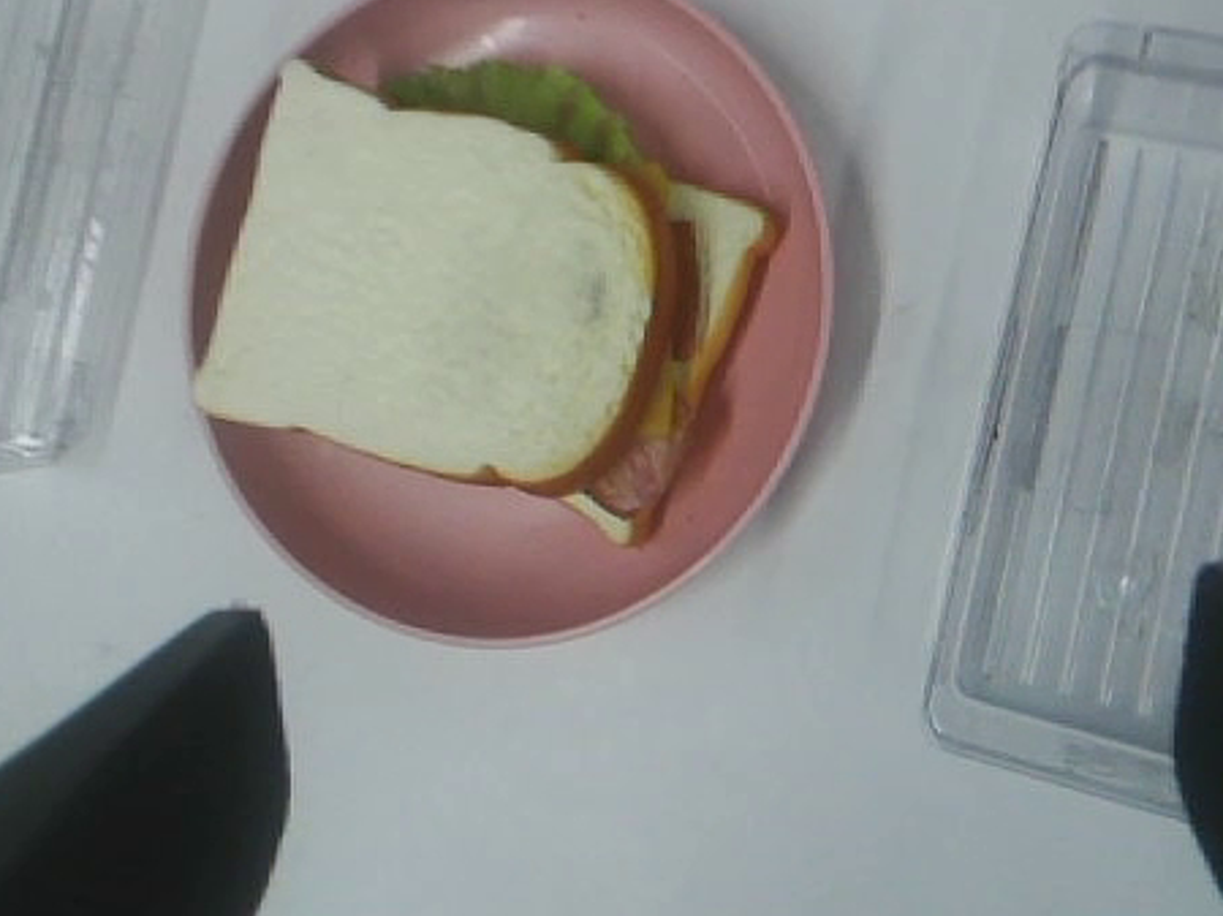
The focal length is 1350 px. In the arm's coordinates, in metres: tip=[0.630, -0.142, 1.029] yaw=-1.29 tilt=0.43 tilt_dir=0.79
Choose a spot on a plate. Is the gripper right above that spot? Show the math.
Plate: at (447, 558)
Going straight down, the gripper lands at: (894, 446)
Gap right in the picture ≈ -0.138 m
Gap up in the picture ≈ -0.038 m
Picture right, in the arm's axes = (cos(yaw), sin(yaw)) = (cos(-1.29), sin(-1.29)) = (0.277, -0.961)
Picture up, in the arm's axes = (-sin(yaw), cos(yaw)) = (0.961, 0.277)
Move = gap right × picture right + gap up × picture up = -0.138 × (0.277, -0.961) + (-0.038) × (0.961, 0.277) = (-0.075, 0.122) m
New position = tip + move = (0.630, -0.142) + (-0.075, 0.122) = (0.555, -0.020) m
Distance to move = √((-0.075)² + 0.122²) = 0.143 m
Lined up (within 0.02 m)? 0.143 ≥ 0.02, so no
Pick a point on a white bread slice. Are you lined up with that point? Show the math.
White bread slice: at (441, 292)
Going straight down, the gripper lands at: (894, 446)
Gap right in the picture ≈ -0.125 m
Gap up in the picture ≈ 0.044 m
Picture right, in the arm's axes = (cos(yaw), sin(yaw)) = (cos(-1.29), sin(-1.29)) = (0.277, -0.961)
Picture up, in the arm's axes = (-sin(yaw), cos(yaw)) = (0.961, 0.277)
Move = gap right × picture right + gap up × picture up = -0.125 × (0.277, -0.961) + 0.044 × (0.961, 0.277) = (0.008, 0.132) m
New position = tip + move = (0.630, -0.142) + (0.008, 0.132) = (0.638, -0.010) m
Distance to move = √(0.008² + 0.132²) = 0.132 m
Lined up (within 0.02 m)? 0.132 ≥ 0.02, so no
